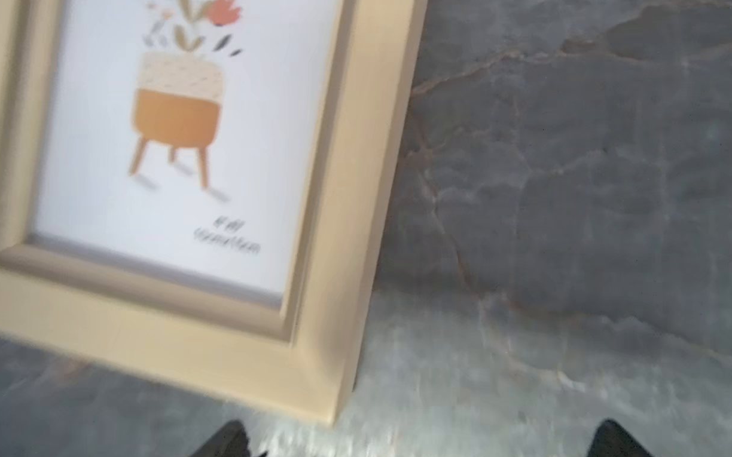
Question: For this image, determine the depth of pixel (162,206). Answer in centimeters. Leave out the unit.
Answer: 14.2

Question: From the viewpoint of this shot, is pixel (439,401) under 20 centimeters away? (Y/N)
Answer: Y.

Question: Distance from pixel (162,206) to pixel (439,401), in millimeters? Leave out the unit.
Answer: 111

